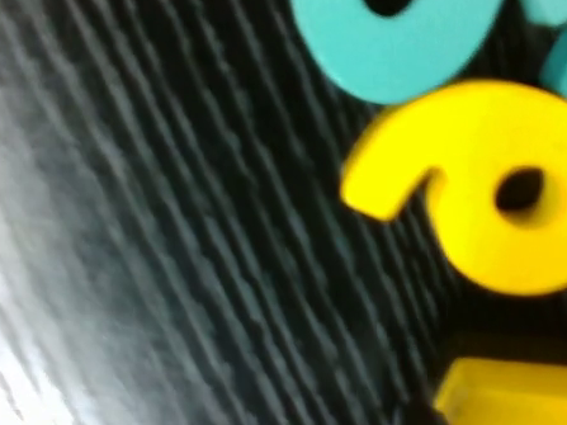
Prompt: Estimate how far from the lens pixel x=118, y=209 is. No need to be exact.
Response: 12 centimeters

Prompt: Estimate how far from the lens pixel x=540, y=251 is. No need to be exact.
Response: 11 centimeters

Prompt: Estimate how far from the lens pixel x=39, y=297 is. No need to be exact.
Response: 13 centimeters

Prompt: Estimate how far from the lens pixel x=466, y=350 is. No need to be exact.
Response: 12 centimeters

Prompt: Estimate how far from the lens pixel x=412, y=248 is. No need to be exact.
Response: 12 centimeters

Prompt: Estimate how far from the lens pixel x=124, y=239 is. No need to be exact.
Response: 12 centimeters

